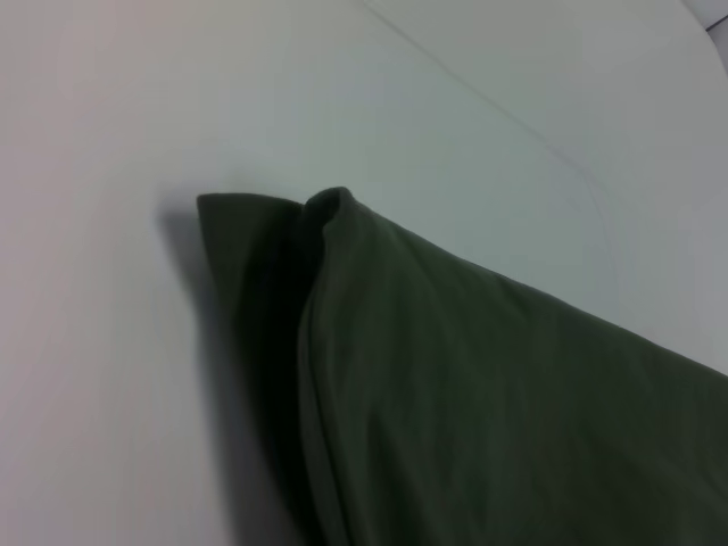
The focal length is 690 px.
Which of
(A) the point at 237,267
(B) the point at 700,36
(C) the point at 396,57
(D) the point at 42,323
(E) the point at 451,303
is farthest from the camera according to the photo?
(B) the point at 700,36

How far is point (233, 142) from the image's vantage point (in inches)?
9.36

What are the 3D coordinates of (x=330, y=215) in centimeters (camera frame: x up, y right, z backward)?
(2.2, -0.9, -24.0)

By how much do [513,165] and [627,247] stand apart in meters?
0.117

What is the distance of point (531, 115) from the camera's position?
433mm

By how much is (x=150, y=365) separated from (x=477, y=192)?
21.1 cm

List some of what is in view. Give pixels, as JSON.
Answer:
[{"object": "shirt", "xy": [478, 398]}]

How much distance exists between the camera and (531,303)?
0.322 m

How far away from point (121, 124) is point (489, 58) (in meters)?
0.281

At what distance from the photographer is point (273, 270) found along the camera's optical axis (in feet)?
0.715

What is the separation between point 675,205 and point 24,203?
51.7 cm

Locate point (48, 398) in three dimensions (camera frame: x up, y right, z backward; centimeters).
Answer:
(-2.7, -6.9, -15.6)

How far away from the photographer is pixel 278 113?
262mm

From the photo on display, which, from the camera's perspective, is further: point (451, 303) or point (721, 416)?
point (721, 416)

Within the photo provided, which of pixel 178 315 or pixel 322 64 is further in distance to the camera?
pixel 322 64

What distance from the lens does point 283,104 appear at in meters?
0.266

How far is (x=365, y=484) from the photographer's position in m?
0.205

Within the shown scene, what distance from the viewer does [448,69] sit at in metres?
0.378
